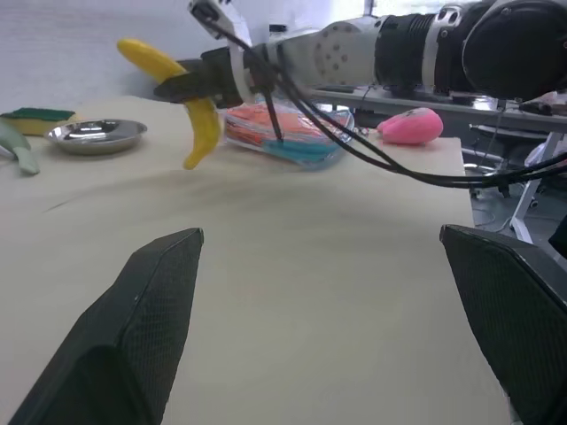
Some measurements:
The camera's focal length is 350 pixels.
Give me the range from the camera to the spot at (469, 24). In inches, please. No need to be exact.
I'd estimate 10 inches.
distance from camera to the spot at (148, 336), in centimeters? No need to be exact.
Estimated at 6 centimeters.
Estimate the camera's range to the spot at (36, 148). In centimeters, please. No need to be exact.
Roughly 50 centimeters.
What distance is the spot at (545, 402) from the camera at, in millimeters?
Around 62 millimeters.
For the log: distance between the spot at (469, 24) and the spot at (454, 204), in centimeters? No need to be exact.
About 21 centimeters, straight-line.
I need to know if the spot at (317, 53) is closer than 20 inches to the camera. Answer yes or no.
yes
